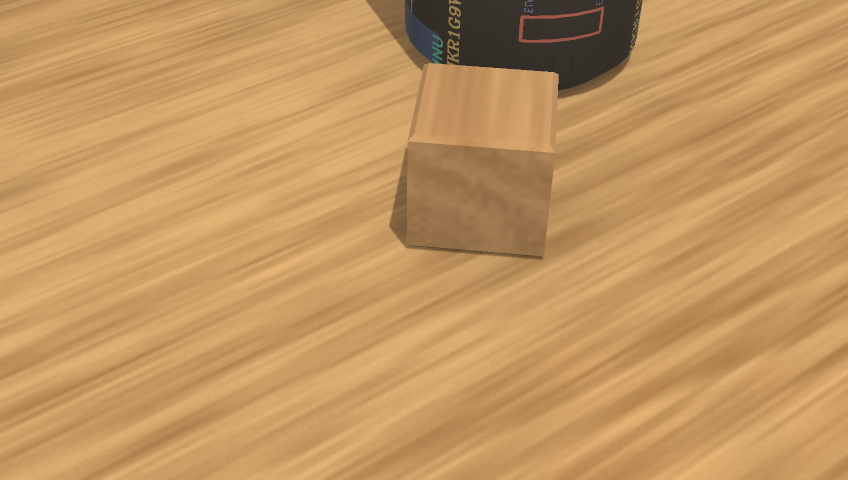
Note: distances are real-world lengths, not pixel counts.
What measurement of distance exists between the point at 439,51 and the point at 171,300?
11.4 cm

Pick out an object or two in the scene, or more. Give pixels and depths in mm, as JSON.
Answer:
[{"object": "block", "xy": [481, 159], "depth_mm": 261}]

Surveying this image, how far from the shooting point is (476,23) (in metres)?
0.317

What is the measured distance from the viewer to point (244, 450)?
0.232 meters

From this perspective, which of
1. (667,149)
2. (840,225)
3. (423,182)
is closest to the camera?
(423,182)

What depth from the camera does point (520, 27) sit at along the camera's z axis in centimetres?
31.4

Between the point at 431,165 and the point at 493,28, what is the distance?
0.069 meters

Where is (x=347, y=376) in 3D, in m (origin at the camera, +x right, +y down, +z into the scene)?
(-0.017, 0.029, 0.248)

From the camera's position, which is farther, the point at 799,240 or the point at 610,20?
the point at 610,20

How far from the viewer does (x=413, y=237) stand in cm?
27.8

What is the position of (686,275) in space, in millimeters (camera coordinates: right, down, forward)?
(63, 9, 275)

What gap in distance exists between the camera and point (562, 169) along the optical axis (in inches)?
12.07

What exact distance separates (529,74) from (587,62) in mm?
52

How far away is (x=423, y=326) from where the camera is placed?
0.852 ft

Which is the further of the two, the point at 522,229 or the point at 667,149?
the point at 667,149

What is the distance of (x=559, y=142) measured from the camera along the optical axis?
1.037 ft

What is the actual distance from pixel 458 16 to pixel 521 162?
75 millimetres

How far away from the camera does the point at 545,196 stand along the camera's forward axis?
0.265 meters
